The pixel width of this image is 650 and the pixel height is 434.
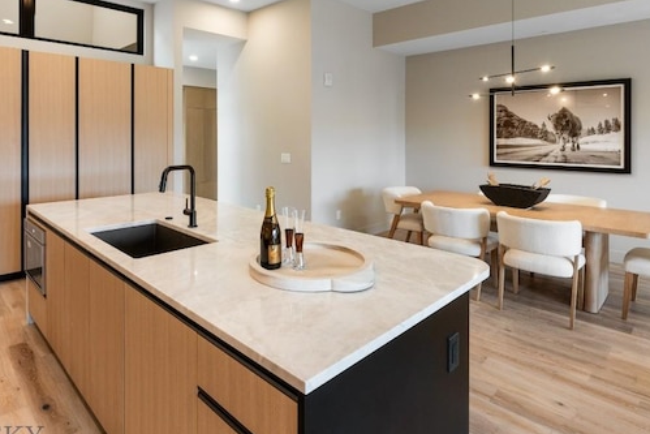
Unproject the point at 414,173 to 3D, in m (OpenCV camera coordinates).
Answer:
(1.35, -0.66, 6.50)

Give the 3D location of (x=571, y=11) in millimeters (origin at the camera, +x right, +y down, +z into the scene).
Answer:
(2384, -2004, 4168)

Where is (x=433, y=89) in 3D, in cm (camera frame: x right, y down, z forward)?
(155, -185, 615)

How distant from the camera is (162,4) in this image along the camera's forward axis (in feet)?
16.1

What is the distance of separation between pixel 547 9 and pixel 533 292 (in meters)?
2.77

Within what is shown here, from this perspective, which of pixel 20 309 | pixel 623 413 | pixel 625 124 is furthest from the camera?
pixel 625 124

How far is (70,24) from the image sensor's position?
4.45m

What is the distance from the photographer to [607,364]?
2721mm

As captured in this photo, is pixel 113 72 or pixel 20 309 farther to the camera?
pixel 113 72

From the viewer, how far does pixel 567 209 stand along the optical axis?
393cm

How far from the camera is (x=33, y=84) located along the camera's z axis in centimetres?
381

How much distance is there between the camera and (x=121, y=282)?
158 cm

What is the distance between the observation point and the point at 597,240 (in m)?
3.45

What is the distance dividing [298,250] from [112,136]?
3.70 m

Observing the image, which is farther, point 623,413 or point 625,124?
point 625,124

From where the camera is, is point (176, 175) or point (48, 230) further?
point (176, 175)

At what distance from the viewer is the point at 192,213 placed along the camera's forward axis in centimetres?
222

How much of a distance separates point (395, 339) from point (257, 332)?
14.9 inches

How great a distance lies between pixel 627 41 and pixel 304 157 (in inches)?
145

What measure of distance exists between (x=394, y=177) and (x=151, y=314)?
5373mm

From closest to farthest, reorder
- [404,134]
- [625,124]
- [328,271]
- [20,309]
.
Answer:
[328,271], [20,309], [625,124], [404,134]

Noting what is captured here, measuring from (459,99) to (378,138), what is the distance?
123 centimetres

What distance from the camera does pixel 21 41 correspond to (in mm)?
4075
